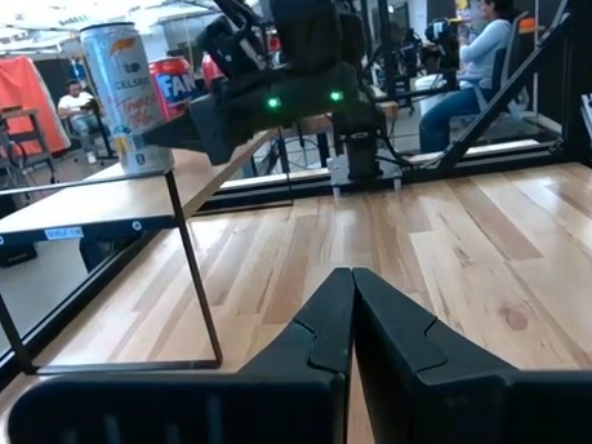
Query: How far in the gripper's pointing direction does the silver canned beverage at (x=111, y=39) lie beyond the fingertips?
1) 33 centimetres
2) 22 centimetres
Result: 1
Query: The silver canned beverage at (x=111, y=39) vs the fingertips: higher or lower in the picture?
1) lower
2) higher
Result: 2
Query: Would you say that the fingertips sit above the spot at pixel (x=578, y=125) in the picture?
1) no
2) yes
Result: 1
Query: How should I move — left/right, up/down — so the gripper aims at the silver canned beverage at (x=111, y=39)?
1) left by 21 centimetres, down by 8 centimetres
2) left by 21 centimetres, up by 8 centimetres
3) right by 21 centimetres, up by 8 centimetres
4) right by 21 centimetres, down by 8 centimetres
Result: 2
